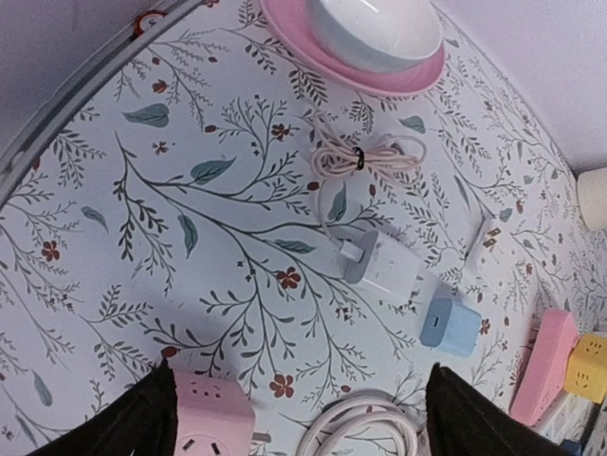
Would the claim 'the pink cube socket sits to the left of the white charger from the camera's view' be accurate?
Yes
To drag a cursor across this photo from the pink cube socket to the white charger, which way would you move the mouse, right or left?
Right
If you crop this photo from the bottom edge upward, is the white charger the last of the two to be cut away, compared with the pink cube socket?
Yes
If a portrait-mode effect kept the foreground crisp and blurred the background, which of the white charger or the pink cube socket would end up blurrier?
The white charger
